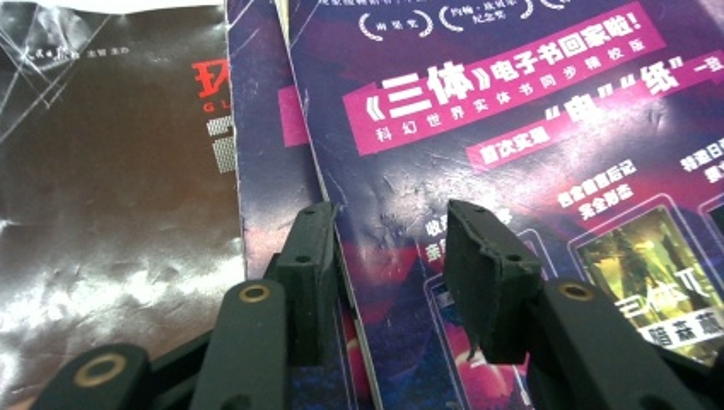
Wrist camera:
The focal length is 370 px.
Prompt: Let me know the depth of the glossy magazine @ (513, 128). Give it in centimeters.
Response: ~12cm.

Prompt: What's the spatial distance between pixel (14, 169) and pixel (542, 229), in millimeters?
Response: ~157mm.

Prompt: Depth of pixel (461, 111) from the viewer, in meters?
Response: ~0.12m.

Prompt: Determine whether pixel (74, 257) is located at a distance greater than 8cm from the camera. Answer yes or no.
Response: Yes.

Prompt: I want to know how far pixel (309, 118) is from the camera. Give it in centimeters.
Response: ~13cm.

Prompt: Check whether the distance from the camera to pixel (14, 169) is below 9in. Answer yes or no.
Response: Yes.

